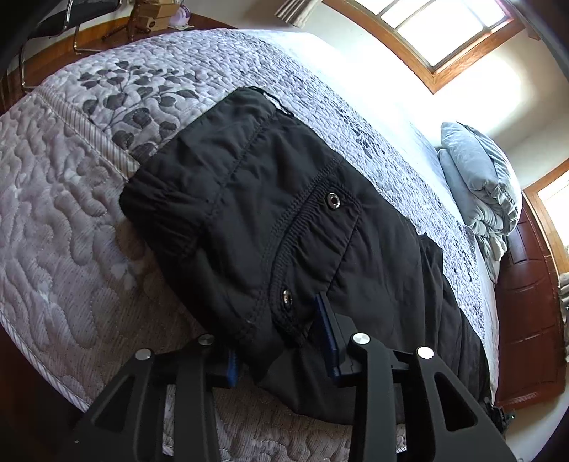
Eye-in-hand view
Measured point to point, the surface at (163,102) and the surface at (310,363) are 252 mm apart.
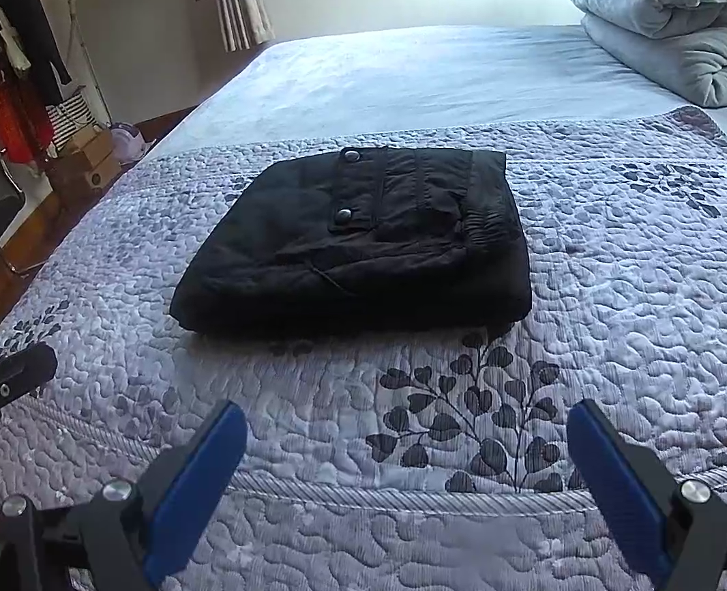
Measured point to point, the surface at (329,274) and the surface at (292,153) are 477 mm apart.
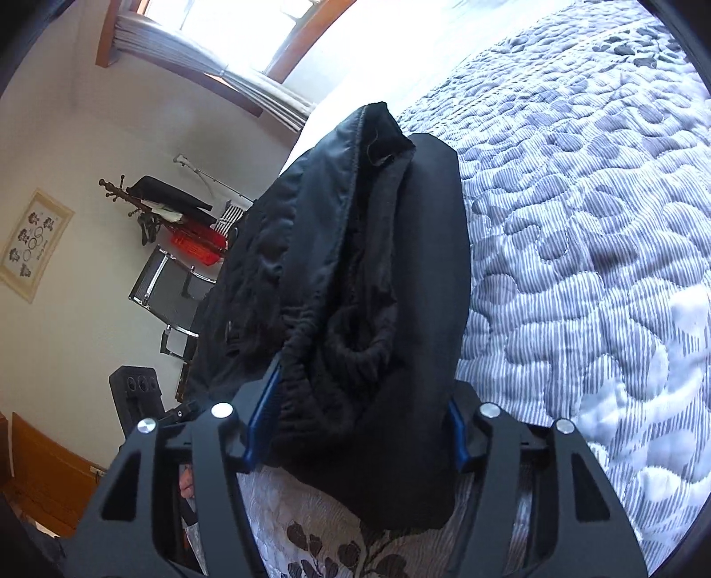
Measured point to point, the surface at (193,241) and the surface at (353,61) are 1797 mm apart.
